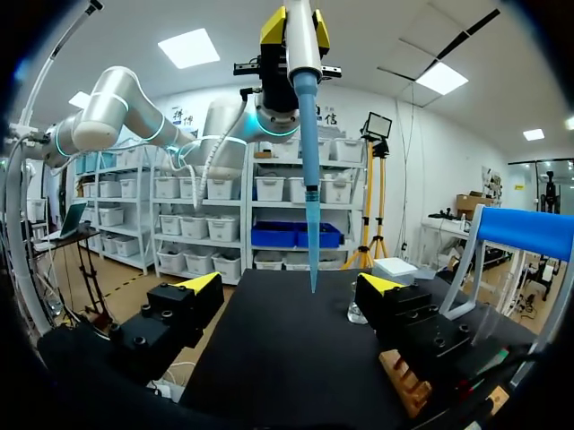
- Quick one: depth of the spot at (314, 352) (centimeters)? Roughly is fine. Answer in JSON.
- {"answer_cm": 26}
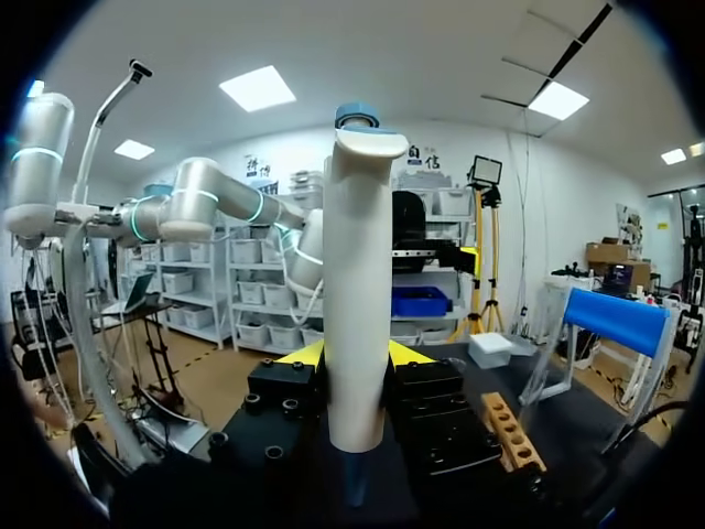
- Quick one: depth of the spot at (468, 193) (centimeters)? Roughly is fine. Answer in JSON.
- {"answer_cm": 177}
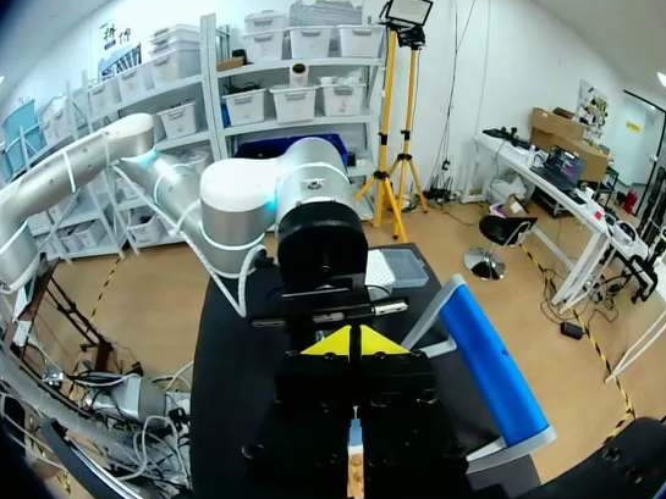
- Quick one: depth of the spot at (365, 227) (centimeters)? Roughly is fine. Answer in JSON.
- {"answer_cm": 220}
